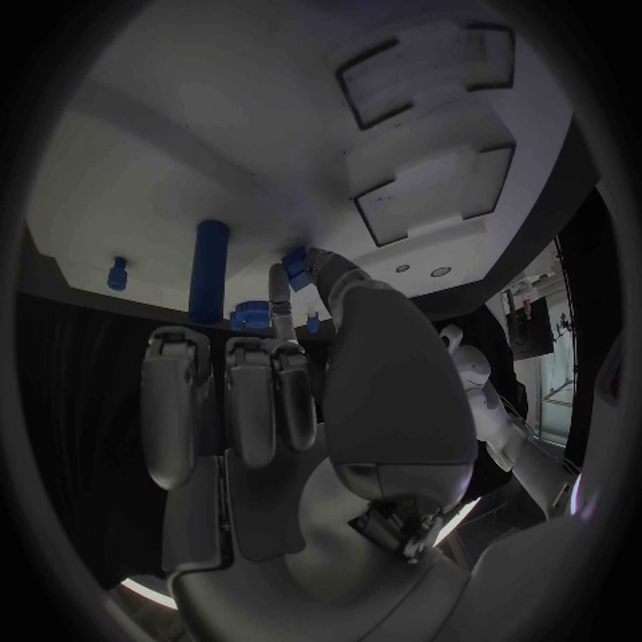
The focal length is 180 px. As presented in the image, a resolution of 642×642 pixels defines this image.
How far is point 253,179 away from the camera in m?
0.069

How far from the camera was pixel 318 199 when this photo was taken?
0.282ft

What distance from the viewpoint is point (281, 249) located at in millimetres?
125

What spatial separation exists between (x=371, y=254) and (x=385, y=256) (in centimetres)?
1.2

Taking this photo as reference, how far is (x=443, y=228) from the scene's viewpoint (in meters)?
0.105

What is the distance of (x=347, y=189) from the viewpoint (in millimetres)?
80

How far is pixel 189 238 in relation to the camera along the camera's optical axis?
0.076 m

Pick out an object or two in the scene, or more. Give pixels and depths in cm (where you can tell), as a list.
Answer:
- peg (118,274)
- blue cylinder (207,268): 6.8 cm

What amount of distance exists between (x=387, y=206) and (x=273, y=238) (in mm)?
59

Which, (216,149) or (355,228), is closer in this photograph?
(216,149)

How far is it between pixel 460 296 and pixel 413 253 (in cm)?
25.7

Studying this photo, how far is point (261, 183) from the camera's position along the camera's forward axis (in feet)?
0.237

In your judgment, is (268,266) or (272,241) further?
(268,266)

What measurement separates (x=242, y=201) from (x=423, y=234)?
12.1cm

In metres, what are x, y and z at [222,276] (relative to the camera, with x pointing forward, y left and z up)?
(0.073, 0.041, 0.016)

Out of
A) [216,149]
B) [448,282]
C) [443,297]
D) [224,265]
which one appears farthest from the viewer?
[443,297]

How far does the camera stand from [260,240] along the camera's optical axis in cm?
9.1

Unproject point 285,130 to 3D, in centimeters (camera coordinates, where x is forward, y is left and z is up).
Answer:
(5.1, 1.1, 5.5)
